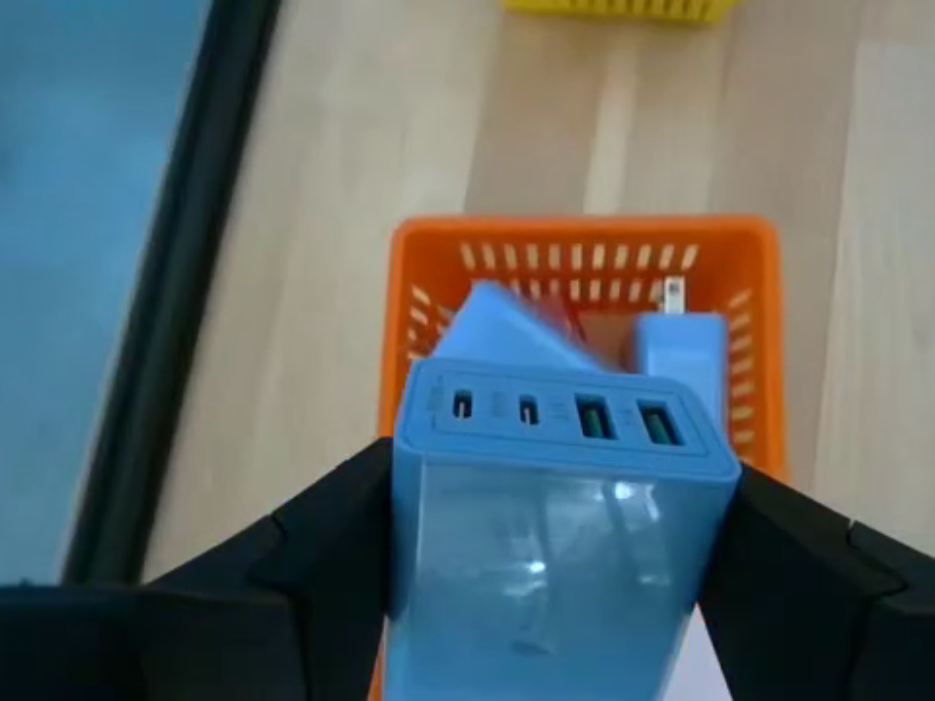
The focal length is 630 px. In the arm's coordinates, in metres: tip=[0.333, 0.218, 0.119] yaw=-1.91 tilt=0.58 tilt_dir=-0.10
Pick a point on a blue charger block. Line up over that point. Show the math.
Blue charger block: at (560, 511)
Where the gripper would land: (535, 466)
Error right in the image ≈ 0.005 m
Error up in the image ≈ -0.007 m
Image right, in the arm's axes = (cos(yaw), sin(yaw)) = (cos(-1.91), sin(-1.91)) = (-0.333, -0.943)
Image up, in the arm's axes = (-sin(yaw), cos(yaw)) = (0.943, -0.333)
Move = error right * image right + error up * image up = 0.005 * (-0.333, -0.943) + (-0.007) * (0.943, -0.333) = (-0.008, -0.002) m
Goal = tip + move = (0.333, 0.218) + (-0.008, -0.002) = (0.325, 0.216) m
Length of the move = sqrt((-0.008)^2 + (-0.002)^2) = 0.008 m
Lined up before the move (within 0.02 m)? 0.008 < 0.02, so yes
